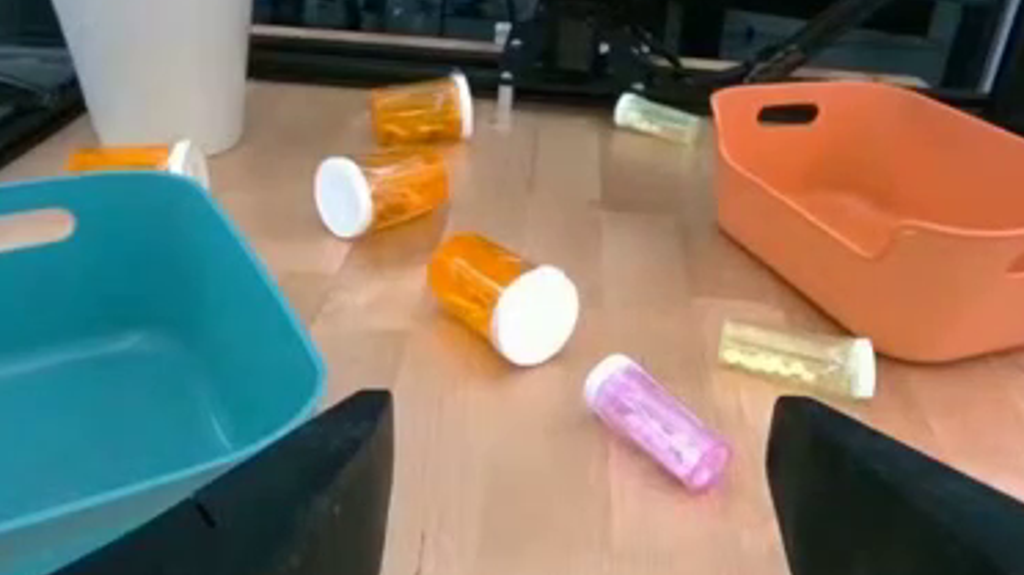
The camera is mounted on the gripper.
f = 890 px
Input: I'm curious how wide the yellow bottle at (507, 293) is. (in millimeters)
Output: 42 millimeters wide.
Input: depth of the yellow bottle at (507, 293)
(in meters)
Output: 0.410 meters from the camera.
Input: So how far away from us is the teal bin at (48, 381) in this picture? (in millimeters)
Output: I'd estimate 386 millimeters.
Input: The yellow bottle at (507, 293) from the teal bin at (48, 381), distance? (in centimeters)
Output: 20.5 centimeters
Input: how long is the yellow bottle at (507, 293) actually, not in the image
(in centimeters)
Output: around 7.9 centimeters
